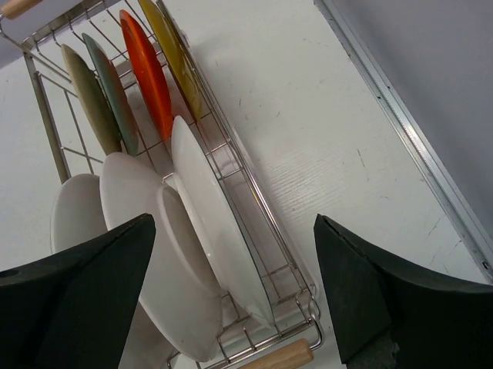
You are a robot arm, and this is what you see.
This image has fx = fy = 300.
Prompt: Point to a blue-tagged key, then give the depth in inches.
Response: not in view

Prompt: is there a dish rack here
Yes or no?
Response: yes

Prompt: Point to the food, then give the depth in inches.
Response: not in frame

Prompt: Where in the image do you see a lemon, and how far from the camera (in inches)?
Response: can't see any lemon

